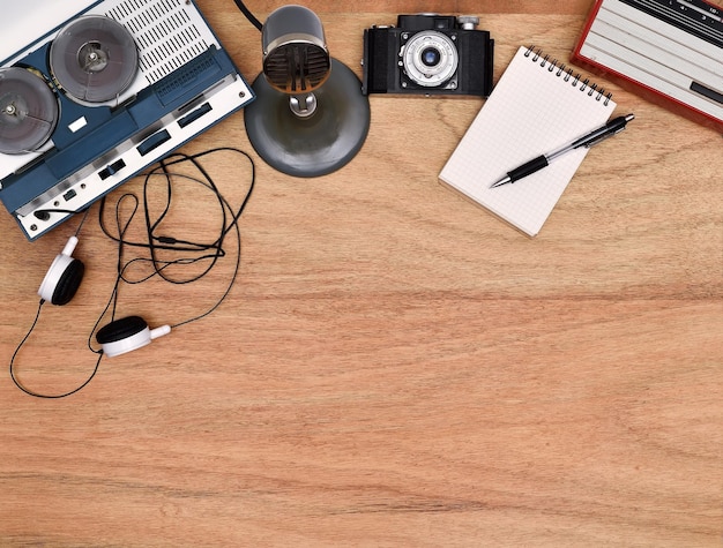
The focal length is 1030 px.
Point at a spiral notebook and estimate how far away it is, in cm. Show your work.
Pixel: (524, 136)
Edges: (485, 205), (568, 69)
Size in pixels = sqrt((568 - 485)^2 + (205 - 69)^2) = 159 px
True size: about 14.6 cm
Depth = focal length * true size / size in pixels = 1030 * 14.6 / 159 = 94.6 cm
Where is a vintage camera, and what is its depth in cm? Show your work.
Pixel: (429, 57)
Edges: (364, 58), (492, 55)
Size in pixels = sqrt((492 - 364)^2 + (58 - 55)^2) = 128 px
True size: about 11.6 cm
Depth = focal length * true size / size in pixels = 1030 * 11.6 / 128 = 93.3 cm
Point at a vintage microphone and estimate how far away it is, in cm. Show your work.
Pixel: (304, 99)
Edges: (287, 6), (318, 175)
Size in pixels = sqrt((318 - 287)^2 + (175 - 6)^2) = 172 px
True size: about 15.6 cm
Depth = focal length * true size / size in pixels = 1030 * 15.6 / 172 = 93.4 cm
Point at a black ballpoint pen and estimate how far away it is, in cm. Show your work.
Pixel: (566, 149)
Edges: (490, 187), (634, 117)
Size in pixels = sqrt((634 - 490)^2 + (187 - 117)^2) = 160 px
True size: about 14.5 cm
Depth = focal length * true size / size in pixels = 1030 * 14.5 / 160 = 93.3 cm
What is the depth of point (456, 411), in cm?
94.5
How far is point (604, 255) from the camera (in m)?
0.944
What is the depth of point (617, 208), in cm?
94.5
